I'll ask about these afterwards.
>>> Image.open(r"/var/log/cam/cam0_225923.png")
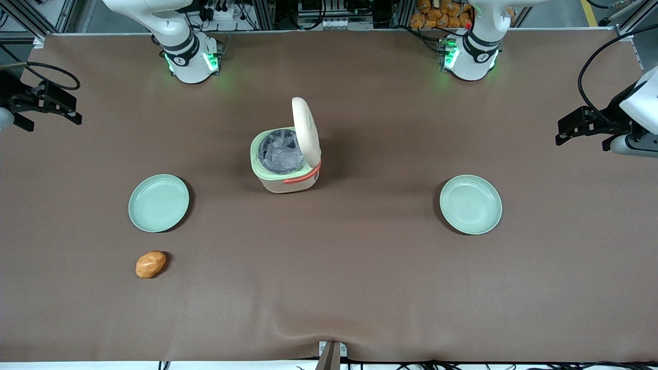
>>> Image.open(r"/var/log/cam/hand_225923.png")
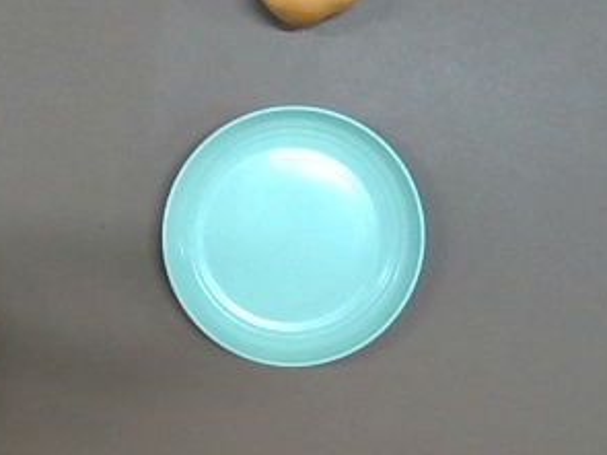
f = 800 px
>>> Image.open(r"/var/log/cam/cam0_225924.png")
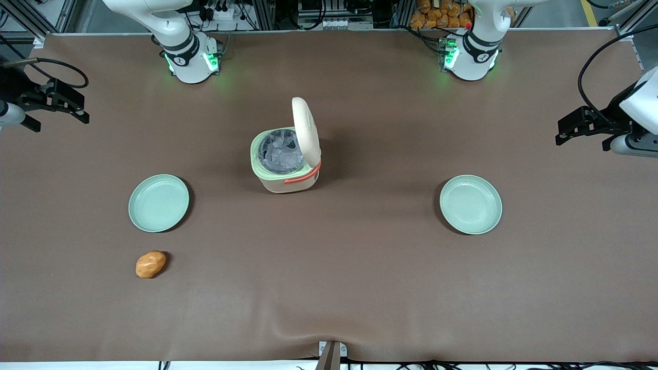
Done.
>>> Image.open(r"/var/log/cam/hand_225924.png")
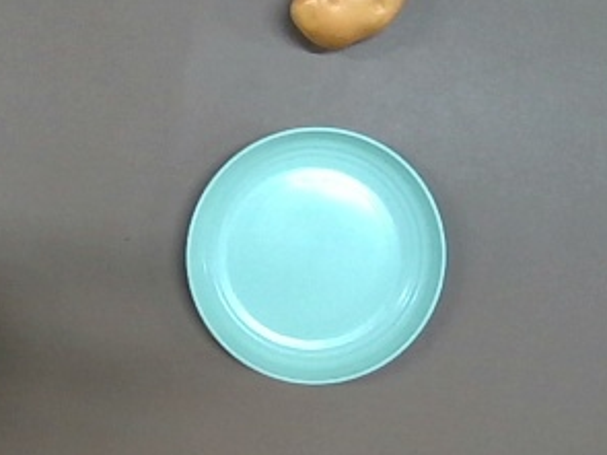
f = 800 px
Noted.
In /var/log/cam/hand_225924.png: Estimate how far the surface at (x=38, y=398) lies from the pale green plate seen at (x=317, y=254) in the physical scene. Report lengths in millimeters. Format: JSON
{"value_mm": 257}

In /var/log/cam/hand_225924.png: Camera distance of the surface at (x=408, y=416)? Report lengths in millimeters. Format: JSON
{"value_mm": 650}

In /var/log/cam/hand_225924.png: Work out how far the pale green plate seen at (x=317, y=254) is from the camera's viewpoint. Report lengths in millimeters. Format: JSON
{"value_mm": 627}

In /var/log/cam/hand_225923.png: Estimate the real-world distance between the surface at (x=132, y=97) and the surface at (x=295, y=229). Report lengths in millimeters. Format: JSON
{"value_mm": 162}

